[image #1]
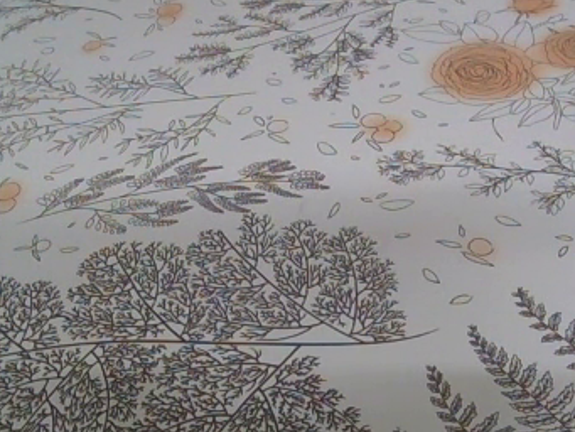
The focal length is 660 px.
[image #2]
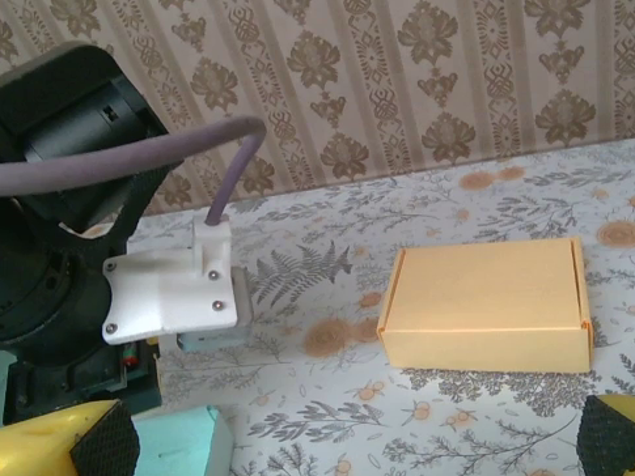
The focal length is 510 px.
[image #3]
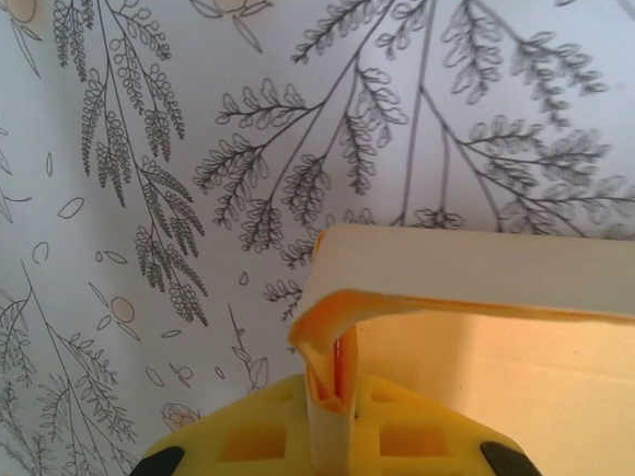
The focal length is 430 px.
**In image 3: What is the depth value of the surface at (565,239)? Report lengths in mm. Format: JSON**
{"answer_mm": 82}

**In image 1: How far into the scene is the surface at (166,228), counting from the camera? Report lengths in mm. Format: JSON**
{"answer_mm": 230}

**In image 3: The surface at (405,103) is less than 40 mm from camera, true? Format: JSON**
{"answer": false}

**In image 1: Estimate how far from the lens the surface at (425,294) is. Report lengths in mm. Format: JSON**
{"answer_mm": 198}

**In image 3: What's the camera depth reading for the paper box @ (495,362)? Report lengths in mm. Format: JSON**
{"answer_mm": 90}

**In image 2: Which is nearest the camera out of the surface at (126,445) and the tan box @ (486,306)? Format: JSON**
{"answer": "surface at (126,445)"}

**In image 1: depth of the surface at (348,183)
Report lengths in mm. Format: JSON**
{"answer_mm": 234}

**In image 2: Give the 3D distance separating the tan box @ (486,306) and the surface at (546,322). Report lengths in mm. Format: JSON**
{"answer_mm": 45}

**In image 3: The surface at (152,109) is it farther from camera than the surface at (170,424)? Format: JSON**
{"answer": false}

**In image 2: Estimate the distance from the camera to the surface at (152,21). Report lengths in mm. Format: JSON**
{"answer_mm": 646}

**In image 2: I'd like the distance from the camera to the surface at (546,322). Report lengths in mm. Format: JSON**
{"answer_mm": 345}

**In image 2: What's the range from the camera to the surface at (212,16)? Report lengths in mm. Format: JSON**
{"answer_mm": 624}

